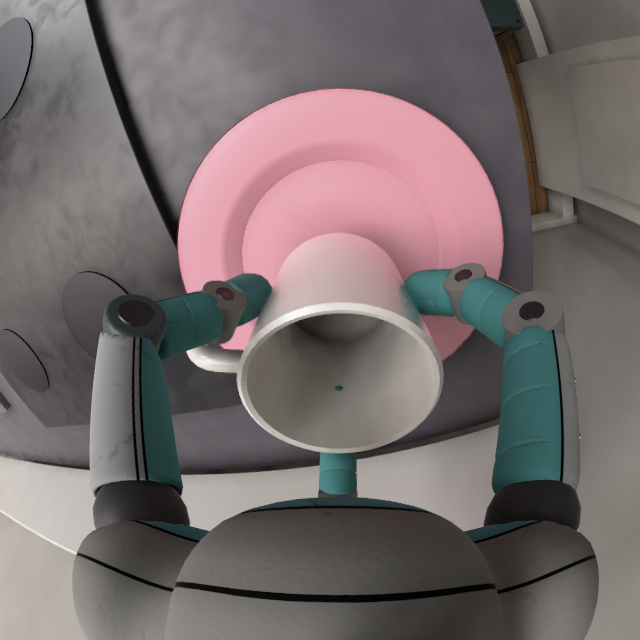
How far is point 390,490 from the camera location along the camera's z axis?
30.1 centimetres

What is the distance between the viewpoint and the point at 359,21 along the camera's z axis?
0.474 feet

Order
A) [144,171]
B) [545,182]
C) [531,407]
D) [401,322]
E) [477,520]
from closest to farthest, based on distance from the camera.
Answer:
[531,407] < [401,322] < [144,171] < [477,520] < [545,182]

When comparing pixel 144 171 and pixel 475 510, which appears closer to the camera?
pixel 144 171

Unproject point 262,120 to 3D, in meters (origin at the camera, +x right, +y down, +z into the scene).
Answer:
(-0.038, -0.132, 0.174)

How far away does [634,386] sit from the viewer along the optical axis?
35.2cm

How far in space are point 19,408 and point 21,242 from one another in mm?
453

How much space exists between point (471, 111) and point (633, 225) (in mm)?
1002

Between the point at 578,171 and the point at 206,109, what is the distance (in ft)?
3.625

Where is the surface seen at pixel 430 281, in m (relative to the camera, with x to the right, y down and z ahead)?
(0.049, -0.017, 0.132)

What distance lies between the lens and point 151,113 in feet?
0.592

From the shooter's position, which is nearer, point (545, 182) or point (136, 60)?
point (136, 60)

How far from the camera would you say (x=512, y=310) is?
0.088 meters

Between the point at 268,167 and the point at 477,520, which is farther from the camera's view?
the point at 477,520

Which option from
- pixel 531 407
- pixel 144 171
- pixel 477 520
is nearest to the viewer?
pixel 531 407

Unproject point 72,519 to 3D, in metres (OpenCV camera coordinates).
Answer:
(-0.447, 0.360, 0.352)

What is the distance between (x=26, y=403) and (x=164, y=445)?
0.609 metres

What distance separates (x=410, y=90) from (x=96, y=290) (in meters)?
0.318

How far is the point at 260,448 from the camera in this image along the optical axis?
1.252 feet

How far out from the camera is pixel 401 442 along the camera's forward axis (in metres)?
0.364

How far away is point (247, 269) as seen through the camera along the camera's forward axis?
24.5 cm

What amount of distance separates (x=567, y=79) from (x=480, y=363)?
0.989 metres

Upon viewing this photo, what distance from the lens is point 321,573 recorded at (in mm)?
21
